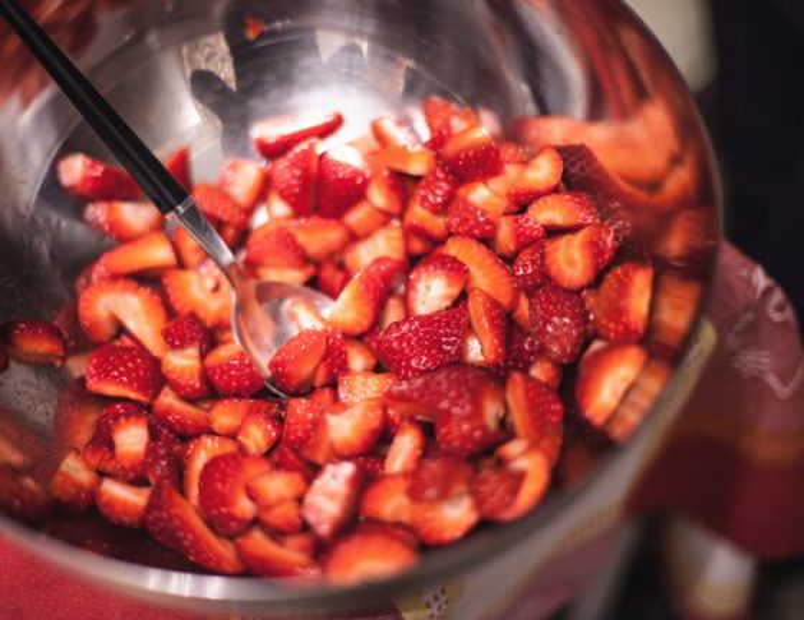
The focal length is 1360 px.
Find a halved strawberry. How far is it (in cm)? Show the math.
Position in the image: (187, 531)
Edges: (150, 498), (237, 573)
Size in the image = sqrt((237 - 150)^2 + (573 - 498)^2) = 115 px
Physical size ≈ 3.7 cm
Distance = focal length * physical size / size in the image = 1360 * 3.7 / 115 = 43.8 cm
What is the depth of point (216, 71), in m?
0.551
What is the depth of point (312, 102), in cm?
56.0
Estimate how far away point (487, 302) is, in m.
0.484
